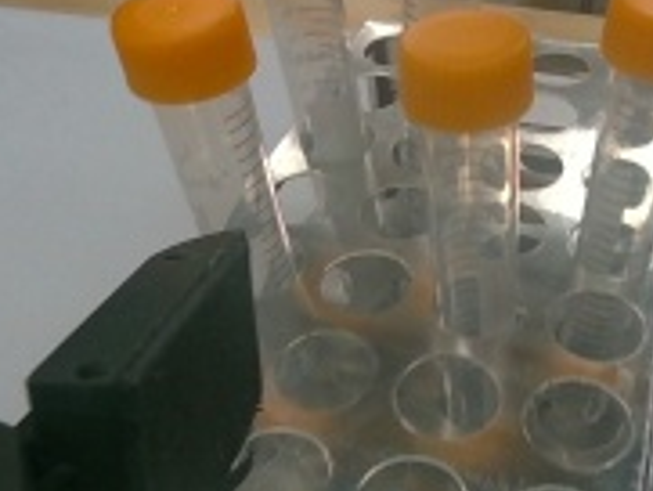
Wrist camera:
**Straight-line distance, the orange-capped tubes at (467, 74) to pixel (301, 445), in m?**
about 0.068 metres

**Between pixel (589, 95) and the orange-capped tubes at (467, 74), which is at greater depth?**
pixel (589, 95)

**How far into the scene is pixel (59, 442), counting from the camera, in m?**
about 0.073 metres

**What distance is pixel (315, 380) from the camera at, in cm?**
about 14.6 centimetres

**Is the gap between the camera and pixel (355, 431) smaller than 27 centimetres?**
yes

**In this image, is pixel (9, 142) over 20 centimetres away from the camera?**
yes

